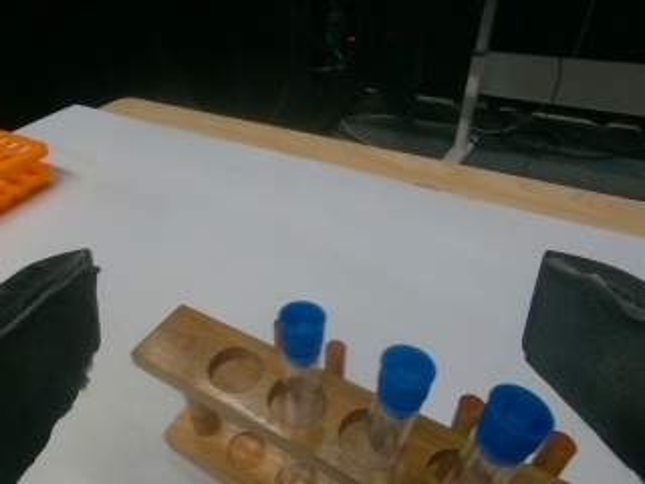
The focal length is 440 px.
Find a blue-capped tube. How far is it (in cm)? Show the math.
Location: (406, 370)
Edges: (373, 402), (415, 414)
Apparent size = √((415 - 373)² + (414 - 402)²) = 44 px
Actual size ≈ 1.3 cm
Distance from the camera = focal length × actual size / apparent size = 440 × 1.3 / 44 = 13.0 cm
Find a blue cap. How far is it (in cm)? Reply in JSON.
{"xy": [517, 418], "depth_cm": 11.5}
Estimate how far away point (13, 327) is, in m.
0.063
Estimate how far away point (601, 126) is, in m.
1.821
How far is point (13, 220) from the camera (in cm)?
44.2
